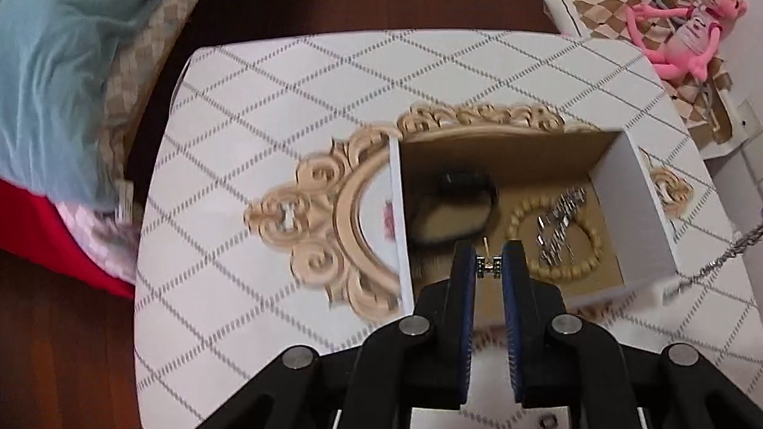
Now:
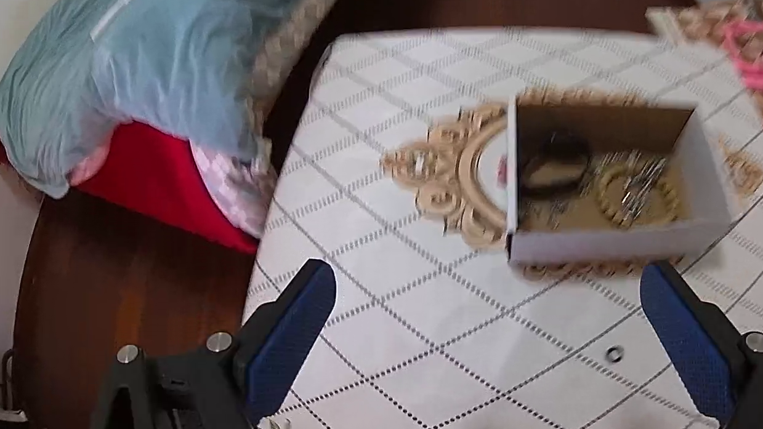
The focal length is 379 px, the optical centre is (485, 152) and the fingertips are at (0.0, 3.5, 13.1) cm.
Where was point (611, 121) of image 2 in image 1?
[518, 150]
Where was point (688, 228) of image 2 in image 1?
[617, 273]
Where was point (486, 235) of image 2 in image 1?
[379, 305]
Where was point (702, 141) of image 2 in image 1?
[637, 174]
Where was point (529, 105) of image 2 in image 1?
[415, 140]
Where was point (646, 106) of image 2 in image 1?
[561, 131]
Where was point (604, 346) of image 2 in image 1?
[534, 417]
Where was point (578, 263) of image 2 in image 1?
[493, 328]
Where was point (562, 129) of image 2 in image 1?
[457, 168]
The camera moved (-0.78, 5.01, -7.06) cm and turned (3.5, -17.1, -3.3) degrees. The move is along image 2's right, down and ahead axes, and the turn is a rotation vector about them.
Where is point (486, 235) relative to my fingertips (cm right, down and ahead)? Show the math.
Same point in image 1: (379, 305)
Lens distortion: too large to triangulate
Depth by eye ≈ 32.3 cm
Right of the camera = (x - centre x) × depth / focal length = (486 - 485) × 32.3 / 379 = 0.1 cm
Down from the camera = (y - centre y) × depth / focal length = (235 - 152) × 32.3 / 379 = 7.1 cm
From the fingertips = (right, down, depth) - fingertips = (0.1, 7.1, 32.3) - (0.0, 3.5, 13.1) = (0.1, 3.6, 19.2) cm
If I closed now, would that point be between the fingertips? no
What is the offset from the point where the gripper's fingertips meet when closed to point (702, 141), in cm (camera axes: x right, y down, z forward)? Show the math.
Same point in image 1: (637, 174)
Lens distortion: too large to triangulate
Depth by eye ≈ 30.0 cm
Right of the camera ≈ 19.5 cm
Down from the camera ≈ -1.0 cm
From the fingertips = (right, down, depth) - fingertips = (19.5, -1.0, 30.0) - (0.0, 3.5, 13.1) = (19.5, -4.5, 16.9) cm
If I closed now, would that point be between the fingertips? no
